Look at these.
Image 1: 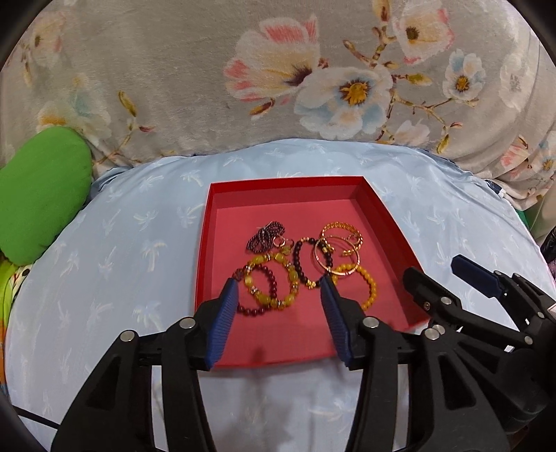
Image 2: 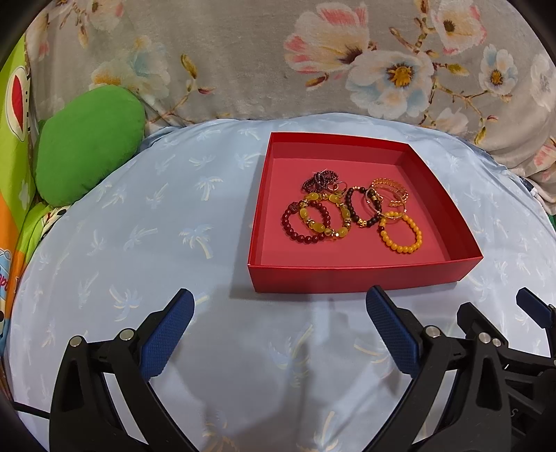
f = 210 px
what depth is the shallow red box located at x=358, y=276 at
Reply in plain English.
Close to 15.9 centimeters.
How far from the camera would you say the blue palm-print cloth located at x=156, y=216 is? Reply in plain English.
It's roughly 25.7 centimeters from the lens.
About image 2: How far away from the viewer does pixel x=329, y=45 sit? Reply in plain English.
Roughly 30.5 centimeters.
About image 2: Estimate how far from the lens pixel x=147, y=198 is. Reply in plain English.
The camera is 28.3 centimeters from pixel x=147, y=198.
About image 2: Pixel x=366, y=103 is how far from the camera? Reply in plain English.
Around 41.6 centimeters.
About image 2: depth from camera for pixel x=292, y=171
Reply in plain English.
Looks like 31.7 centimeters.
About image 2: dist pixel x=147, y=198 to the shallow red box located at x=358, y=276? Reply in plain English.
Roughly 30.5 centimeters in a straight line.
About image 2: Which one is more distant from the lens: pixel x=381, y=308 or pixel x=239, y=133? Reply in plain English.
It would be pixel x=239, y=133.
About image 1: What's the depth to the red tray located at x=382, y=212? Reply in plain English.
Maybe 27.1 centimeters.
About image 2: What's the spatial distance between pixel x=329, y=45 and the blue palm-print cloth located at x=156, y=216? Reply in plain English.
About 44.2 centimeters.
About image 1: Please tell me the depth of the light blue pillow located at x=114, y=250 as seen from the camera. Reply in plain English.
About 25.4 centimeters from the camera.
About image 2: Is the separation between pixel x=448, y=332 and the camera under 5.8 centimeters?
No
